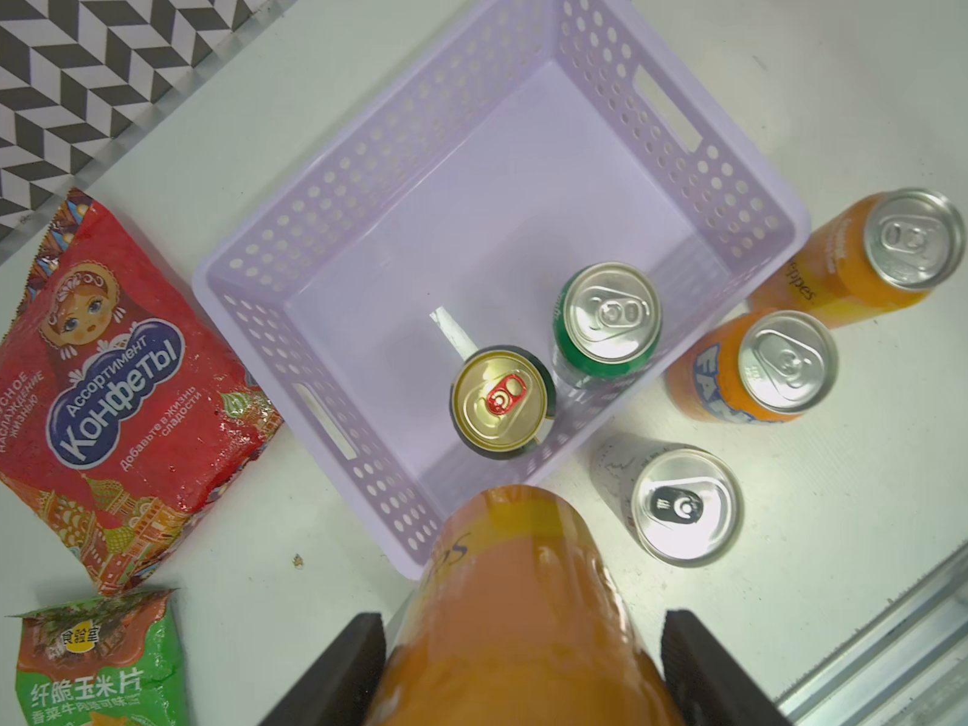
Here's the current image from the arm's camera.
Planning a pinch grasp on the patterned green can seen at 609,317: how wide is it? Roughly is fine.
6cm
checking depth order, the lavender basket seen at 548,150 or the orange metal can seen at 759,371 nearer the camera?
the orange metal can
How far is the patterned green can seen at 609,317 from me, looking through this camera? Roughly is fine.
24cm
